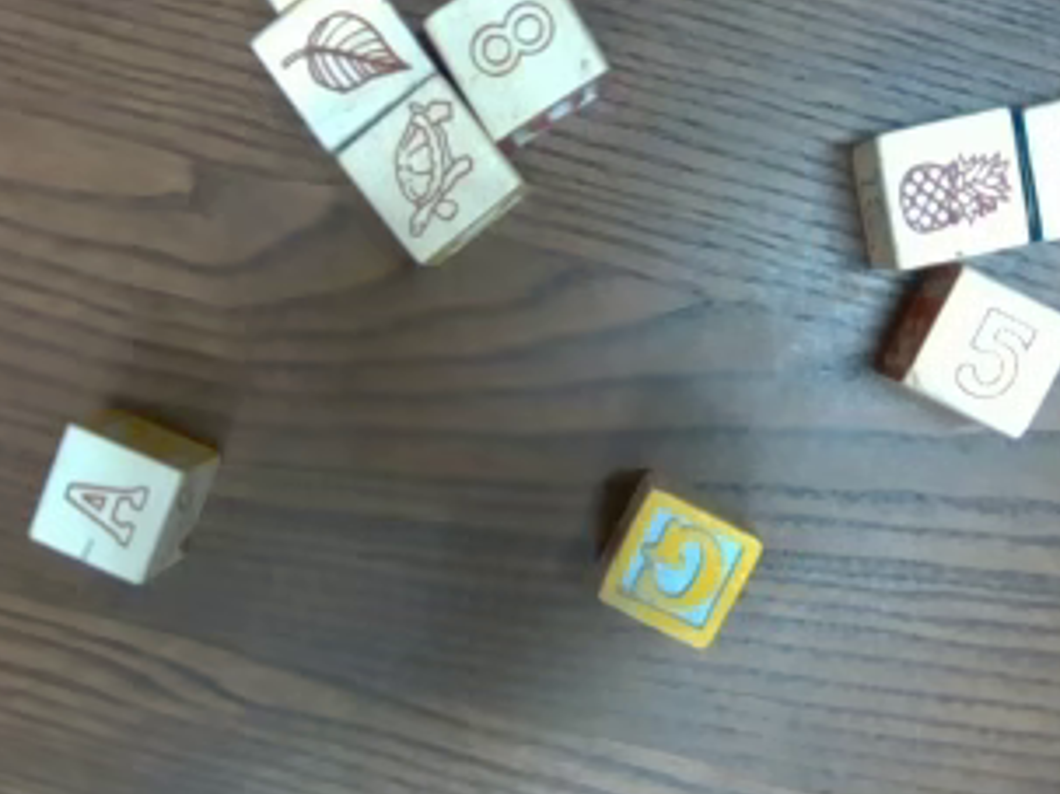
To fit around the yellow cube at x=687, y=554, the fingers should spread 3.2 cm.
